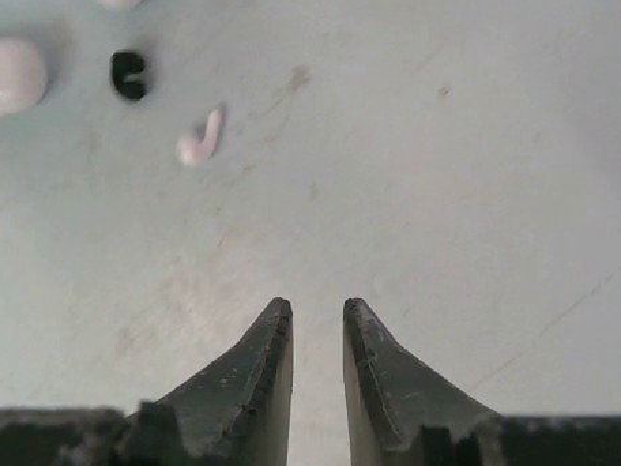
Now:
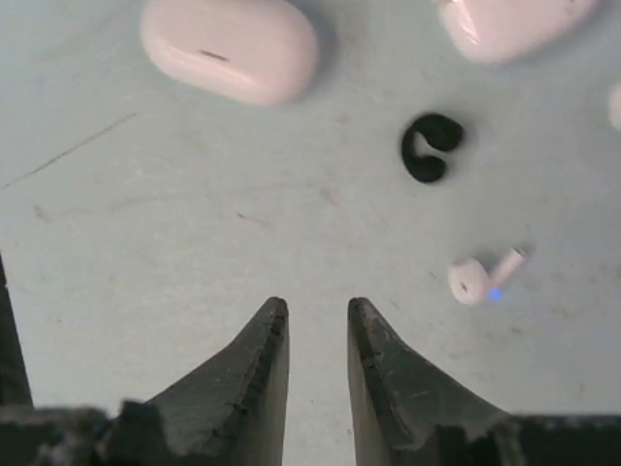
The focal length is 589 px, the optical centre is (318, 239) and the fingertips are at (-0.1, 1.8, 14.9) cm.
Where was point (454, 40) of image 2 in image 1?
[102, 1]
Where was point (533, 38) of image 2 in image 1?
out of view
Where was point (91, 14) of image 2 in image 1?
out of view
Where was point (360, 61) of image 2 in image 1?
[75, 51]
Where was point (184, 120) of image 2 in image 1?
out of view
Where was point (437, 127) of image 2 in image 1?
[122, 59]
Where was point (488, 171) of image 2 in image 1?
[175, 69]
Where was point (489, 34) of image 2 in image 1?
out of view
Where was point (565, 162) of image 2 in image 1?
[217, 36]
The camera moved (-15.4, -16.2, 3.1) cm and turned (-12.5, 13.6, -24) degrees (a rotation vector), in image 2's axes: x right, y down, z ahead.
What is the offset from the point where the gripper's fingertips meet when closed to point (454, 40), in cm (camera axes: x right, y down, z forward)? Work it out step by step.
Same point in image 1: (102, 1)
Lens distortion: small
With the camera's turn undone = (102, 1) rotated by (12.5, -13.6, 24) degrees = (67, -327)
Parallax in x = 67 - 454 = -387 px
Pixels from centre = 67 - 318 = -251 px
Depth = (focal length * move right - pixels from centre * move ahead) / parallax = (589 * (-15.4) - (-251) * 3.1) / (-387) = (-9070.6 - (-778.1)) / (-387) = -8292.5 / (-387) = 21.4 cm
Right of the camera = (x - centre x) * depth / focal length = (454 - 318) * 21.4 / 589 = 4.9 cm
Down from the camera = (y - centre y) * depth / focal length = (40 - 239) * 21.4 / 589 = -7.2 cm
From the fingertips = (right, down, depth) - fingertips = (4.9, -7.2, 21.4) - (-0.1, 1.8, 14.9) = (5.0, -9.0, 6.5) cm
Would the fingertips close on that exact spot? no
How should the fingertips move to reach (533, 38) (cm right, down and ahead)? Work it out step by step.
Same point in image 1: out of view, so can't triangulate
Depth ~ 20.3 cm
Right of the camera = (x - centre x) * depth / focal length = (533 - 318) * 20.3 / 589 = 7.4 cm
Down from the camera = (y - centre y) * depth / focal length = (38 - 239) * 20.3 / 589 = -6.9 cm
From the fingertips = (right, down, depth) - fingertips = (7.4, -6.9, 20.3) - (-0.1, 1.8, 14.9) = (7.5, -8.7, 5.4) cm
Would the fingertips close on that exact spot? no
